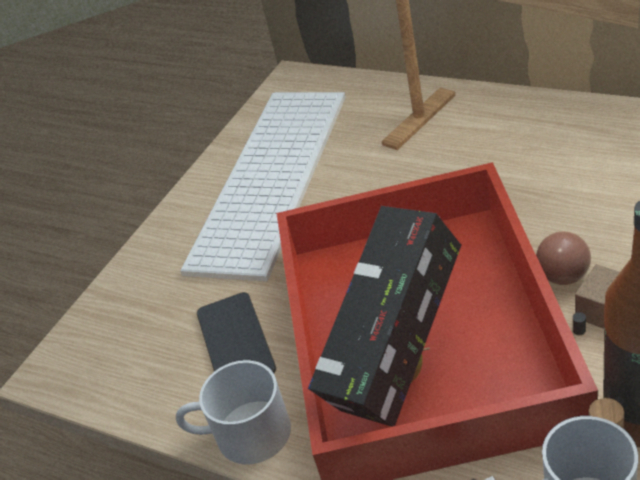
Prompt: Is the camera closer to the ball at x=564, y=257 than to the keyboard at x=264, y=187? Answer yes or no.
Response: Yes

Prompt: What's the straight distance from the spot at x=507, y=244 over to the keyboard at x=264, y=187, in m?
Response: 0.39 meters

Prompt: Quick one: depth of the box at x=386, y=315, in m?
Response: 0.97 meters

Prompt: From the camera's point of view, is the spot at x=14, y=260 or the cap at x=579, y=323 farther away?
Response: The spot at x=14, y=260

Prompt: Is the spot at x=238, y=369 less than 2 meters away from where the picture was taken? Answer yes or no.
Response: Yes

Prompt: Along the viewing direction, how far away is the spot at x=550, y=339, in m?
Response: 1.08 meters

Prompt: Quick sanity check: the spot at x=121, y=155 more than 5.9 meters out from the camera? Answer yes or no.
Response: No

